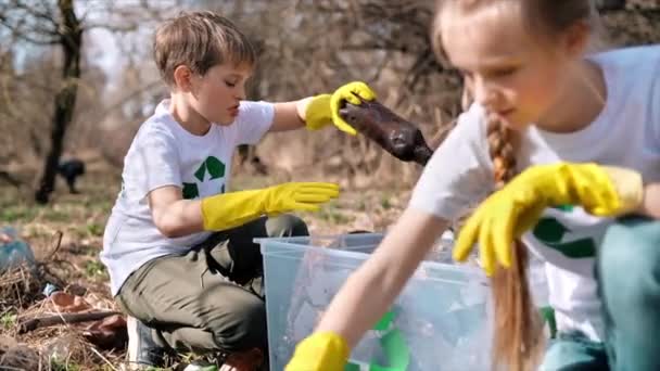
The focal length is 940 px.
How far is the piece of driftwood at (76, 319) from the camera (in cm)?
239.8
